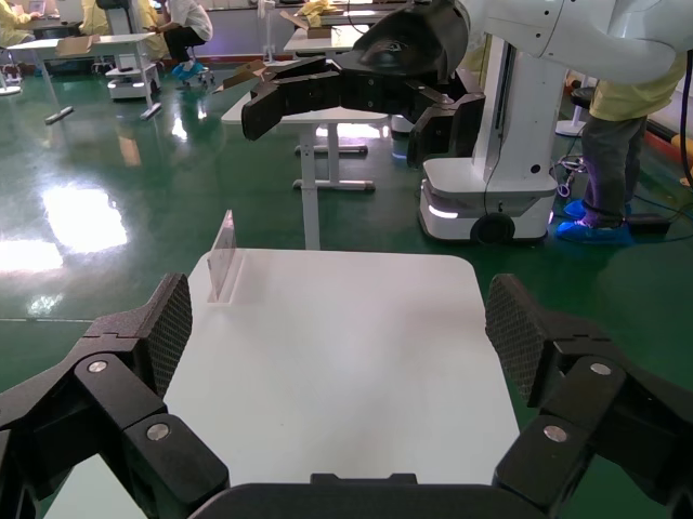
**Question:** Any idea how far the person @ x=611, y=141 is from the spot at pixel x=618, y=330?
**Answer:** 2.8 ft

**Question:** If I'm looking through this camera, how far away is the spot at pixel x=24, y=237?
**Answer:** 8.2 ft

